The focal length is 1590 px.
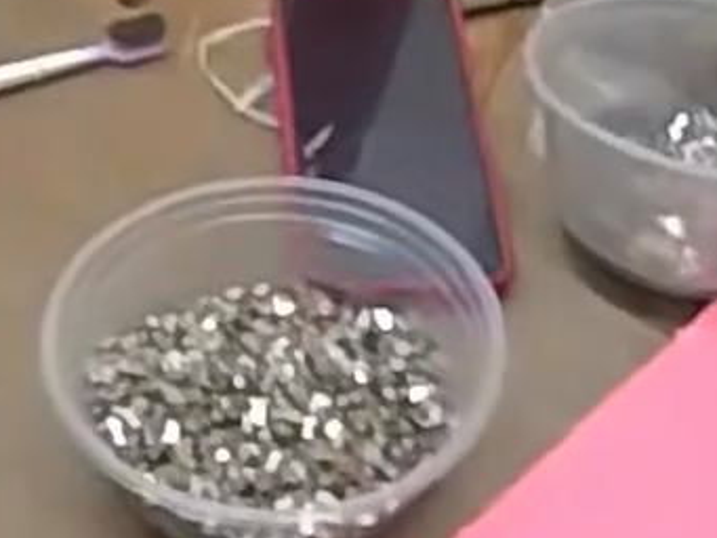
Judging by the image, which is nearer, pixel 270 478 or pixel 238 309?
pixel 270 478

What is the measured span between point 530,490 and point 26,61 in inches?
11.47

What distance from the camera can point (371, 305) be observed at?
1.738 feet

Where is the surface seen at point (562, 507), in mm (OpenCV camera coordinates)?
(62, 72, 490)

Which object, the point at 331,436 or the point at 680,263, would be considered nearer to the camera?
the point at 331,436

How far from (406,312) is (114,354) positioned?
0.315 ft

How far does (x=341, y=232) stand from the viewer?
49.8cm

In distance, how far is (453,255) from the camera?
496mm

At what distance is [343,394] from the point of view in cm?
48.6

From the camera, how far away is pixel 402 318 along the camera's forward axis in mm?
523

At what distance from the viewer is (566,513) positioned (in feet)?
1.60

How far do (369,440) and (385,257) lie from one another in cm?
5.8

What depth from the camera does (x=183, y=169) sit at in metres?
0.60

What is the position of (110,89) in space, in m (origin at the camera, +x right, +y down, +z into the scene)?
(-0.099, -0.072, 0.635)

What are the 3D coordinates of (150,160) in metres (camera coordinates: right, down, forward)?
(-0.079, -0.041, 0.602)

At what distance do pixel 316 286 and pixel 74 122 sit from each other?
5.44 inches

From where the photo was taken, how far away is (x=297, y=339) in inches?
20.25

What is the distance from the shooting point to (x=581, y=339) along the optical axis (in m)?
0.56

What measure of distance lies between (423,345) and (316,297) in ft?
0.14

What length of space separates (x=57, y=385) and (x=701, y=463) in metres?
0.20
